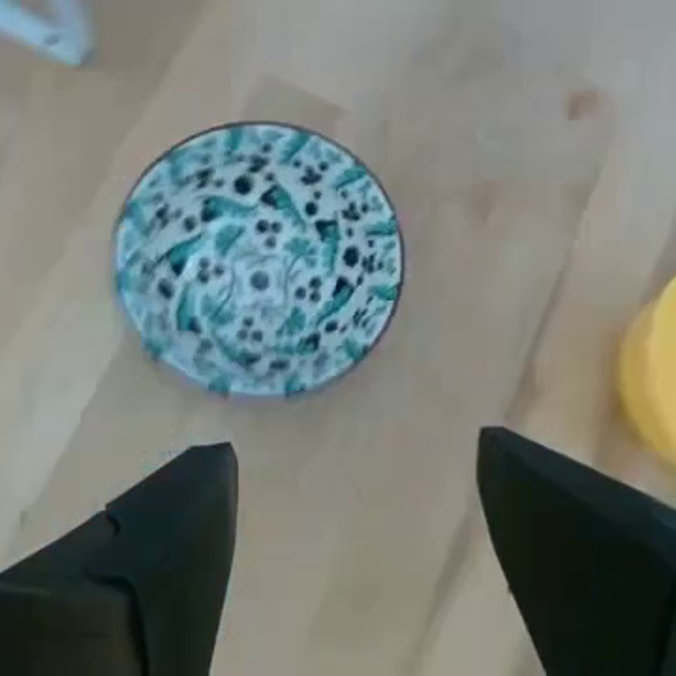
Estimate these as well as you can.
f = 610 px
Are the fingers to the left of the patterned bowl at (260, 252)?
No.
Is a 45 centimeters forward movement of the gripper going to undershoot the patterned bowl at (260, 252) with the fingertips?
No.
